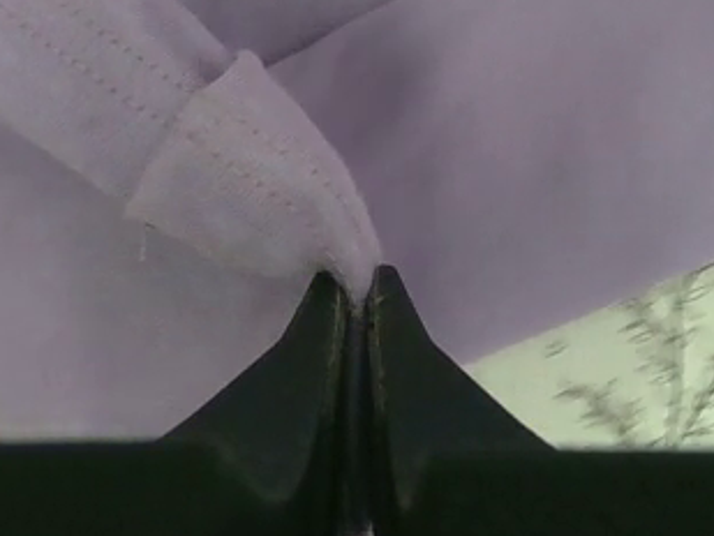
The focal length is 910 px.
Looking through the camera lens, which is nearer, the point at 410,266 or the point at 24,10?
the point at 24,10

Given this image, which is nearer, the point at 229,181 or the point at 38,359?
the point at 229,181

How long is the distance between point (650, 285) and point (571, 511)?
0.209m

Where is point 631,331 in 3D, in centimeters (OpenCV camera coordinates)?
(7.1, 1.6, 23.5)

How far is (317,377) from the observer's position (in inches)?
3.86

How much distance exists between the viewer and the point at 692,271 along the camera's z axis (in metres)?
0.230

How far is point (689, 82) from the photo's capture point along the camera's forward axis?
21.6 centimetres

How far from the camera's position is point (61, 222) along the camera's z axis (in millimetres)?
189

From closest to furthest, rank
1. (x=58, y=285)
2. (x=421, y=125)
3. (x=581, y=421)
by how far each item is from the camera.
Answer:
(x=58, y=285) < (x=421, y=125) < (x=581, y=421)

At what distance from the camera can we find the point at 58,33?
0.141 m

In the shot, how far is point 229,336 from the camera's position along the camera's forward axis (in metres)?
0.186

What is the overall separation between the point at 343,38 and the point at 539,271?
76mm

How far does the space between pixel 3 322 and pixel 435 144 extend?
10.6cm

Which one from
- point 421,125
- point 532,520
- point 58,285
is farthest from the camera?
point 421,125

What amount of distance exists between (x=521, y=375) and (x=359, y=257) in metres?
0.113

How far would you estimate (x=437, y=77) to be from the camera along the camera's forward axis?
214 mm

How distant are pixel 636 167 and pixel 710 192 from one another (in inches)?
0.79

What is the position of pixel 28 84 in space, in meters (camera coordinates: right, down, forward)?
(-0.053, -0.030, 0.144)

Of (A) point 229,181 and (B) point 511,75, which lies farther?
(B) point 511,75

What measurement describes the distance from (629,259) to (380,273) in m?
0.109

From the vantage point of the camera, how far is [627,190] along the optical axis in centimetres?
22.3

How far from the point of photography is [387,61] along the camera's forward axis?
21.3 cm

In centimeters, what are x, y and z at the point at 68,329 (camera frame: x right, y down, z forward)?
(-6.2, 1.3, 19.9)
